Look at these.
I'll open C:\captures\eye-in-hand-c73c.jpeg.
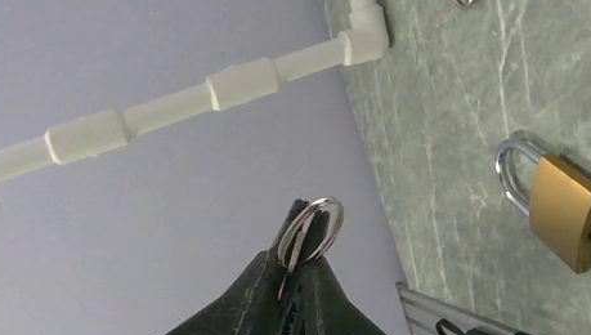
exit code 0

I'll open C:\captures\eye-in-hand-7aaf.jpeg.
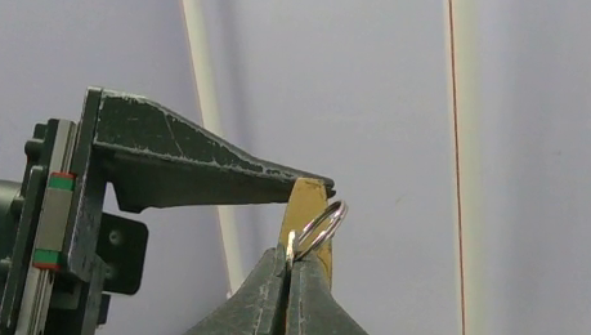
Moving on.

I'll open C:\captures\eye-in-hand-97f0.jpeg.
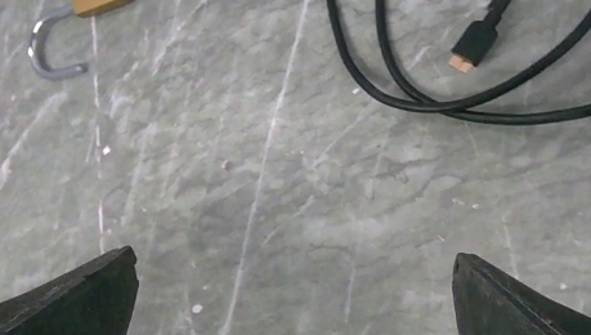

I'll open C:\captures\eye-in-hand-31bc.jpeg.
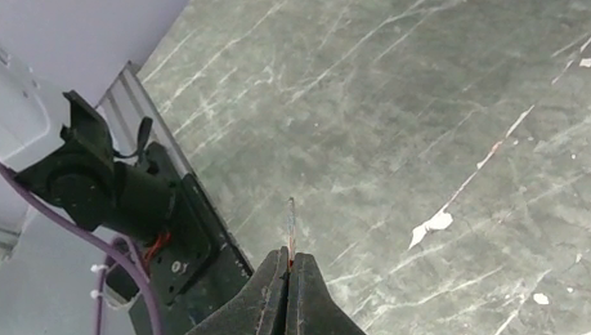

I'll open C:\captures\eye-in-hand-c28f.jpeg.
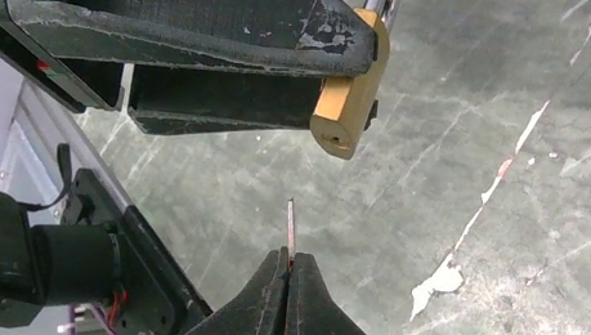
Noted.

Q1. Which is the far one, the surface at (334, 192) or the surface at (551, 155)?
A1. The surface at (334, 192) is further.

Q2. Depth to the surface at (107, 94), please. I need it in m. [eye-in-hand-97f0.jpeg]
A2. About 0.429 m.

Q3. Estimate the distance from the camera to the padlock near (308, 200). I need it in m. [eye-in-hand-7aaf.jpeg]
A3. 0.178 m or so.

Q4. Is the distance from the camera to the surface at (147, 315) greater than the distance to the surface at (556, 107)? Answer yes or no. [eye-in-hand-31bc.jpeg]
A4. yes

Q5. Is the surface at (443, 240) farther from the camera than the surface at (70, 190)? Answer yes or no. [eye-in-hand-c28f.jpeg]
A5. no

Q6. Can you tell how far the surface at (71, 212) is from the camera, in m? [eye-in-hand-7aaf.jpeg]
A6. Around 0.173 m.

